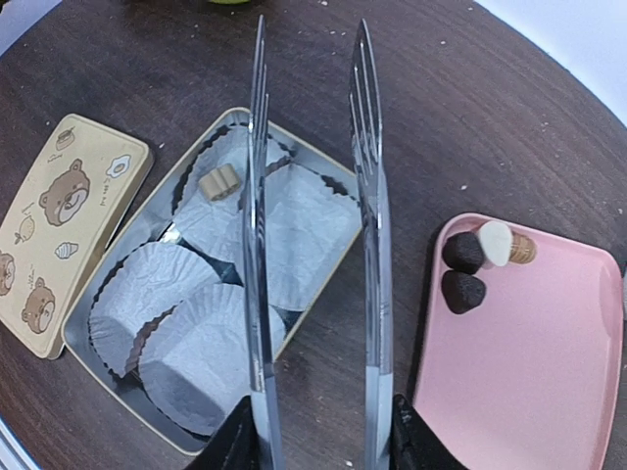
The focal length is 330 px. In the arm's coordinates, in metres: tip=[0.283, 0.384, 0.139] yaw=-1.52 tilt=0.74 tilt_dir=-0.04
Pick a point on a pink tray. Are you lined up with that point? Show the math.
Pink tray: pixel (516, 389)
Where the gripper would land, going straight down: (309, 374)
Error right in the picture ≈ 0.162 m
Error up in the picture ≈ -0.030 m
Picture right, in the arm's axes = (cos(yaw), sin(yaw)) = (cos(-1.52), sin(-1.52)) = (0.051, -0.999)
Picture up, in the arm's axes = (-sin(yaw), cos(yaw)) = (0.999, 0.051)
Move = error right × picture right + error up × picture up = 0.162 × (0.051, -0.999) + (-0.030) × (0.999, 0.051) = (-0.022, -0.163) m
Goal = tip + move = (0.283, 0.384) + (-0.022, -0.163) = (0.261, 0.221) m
Length of the move = √((-0.022)² + (-0.163)²) = 0.164 m
Lined up (within 0.02 m)? 0.164 ≥ 0.02, so no
